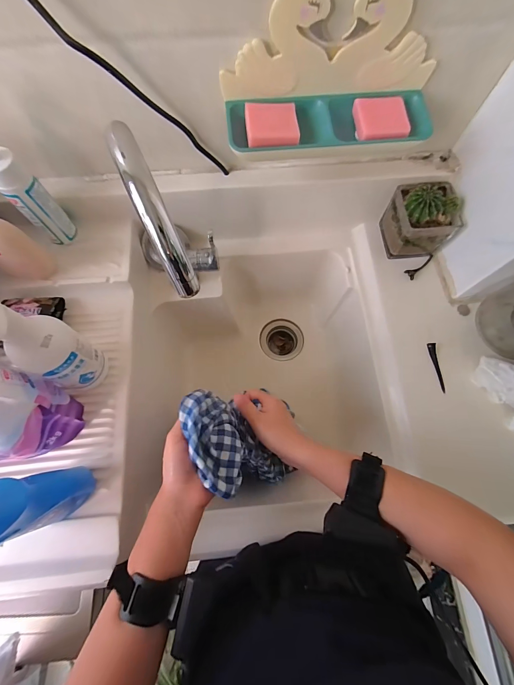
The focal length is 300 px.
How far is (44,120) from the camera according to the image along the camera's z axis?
41.7 cm

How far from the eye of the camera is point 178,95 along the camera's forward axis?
402mm

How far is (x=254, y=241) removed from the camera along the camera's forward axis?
0.624m

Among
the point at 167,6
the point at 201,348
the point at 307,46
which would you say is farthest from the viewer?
the point at 201,348

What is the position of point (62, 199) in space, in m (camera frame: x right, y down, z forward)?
(-0.320, -0.235, 0.500)

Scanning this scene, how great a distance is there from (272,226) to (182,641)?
614 mm

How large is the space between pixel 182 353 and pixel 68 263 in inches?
11.44

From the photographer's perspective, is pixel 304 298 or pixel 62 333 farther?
pixel 304 298

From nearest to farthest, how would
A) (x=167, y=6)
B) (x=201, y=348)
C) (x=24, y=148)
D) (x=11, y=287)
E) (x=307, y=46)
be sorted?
(x=167, y=6) → (x=307, y=46) → (x=24, y=148) → (x=11, y=287) → (x=201, y=348)

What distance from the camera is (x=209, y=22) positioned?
33.9 centimetres

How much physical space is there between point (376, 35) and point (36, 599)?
1.270 meters

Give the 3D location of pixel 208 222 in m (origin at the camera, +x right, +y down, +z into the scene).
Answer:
(-0.090, -0.225, 0.572)

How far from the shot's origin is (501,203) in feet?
1.515

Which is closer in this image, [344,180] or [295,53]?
[295,53]

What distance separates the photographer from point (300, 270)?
2.286 feet

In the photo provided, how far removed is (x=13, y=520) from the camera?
0.915 feet

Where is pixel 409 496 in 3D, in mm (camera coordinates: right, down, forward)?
(167, 169, 335)

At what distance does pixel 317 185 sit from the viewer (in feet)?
1.859

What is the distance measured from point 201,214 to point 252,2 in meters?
0.282

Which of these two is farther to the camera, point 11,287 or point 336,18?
point 11,287

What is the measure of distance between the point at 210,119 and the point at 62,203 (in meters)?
0.278

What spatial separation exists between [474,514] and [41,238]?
0.724m

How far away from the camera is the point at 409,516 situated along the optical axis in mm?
322
